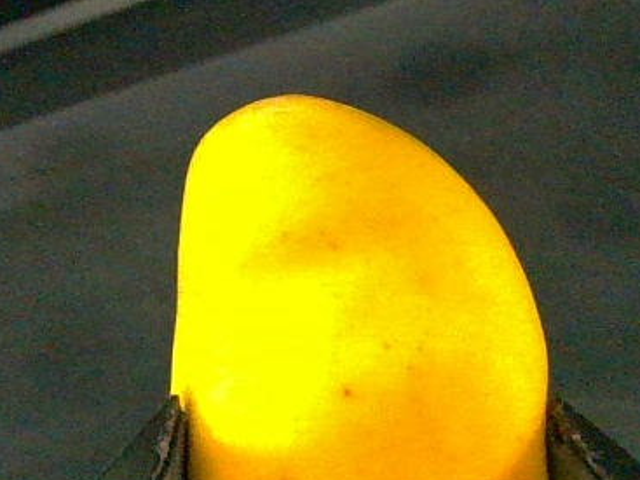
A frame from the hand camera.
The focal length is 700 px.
- the spot at pixel column 330, row 110 observed depth: 11.7 cm
- camera range to the yellow mango located at column 361, row 356: 8.7 cm
- the spot at pixel column 421, row 294 depth from viewpoint: 9.2 cm
- the spot at pixel column 297, row 290 z distance from camera: 9.1 cm
- the yellow mango located at column 361, row 356 → the spot at pixel column 421, row 294 length: 1.2 cm
- the spot at pixel column 396, row 159 depth: 10.7 cm
- the spot at pixel column 190, row 255 depth value: 10.5 cm
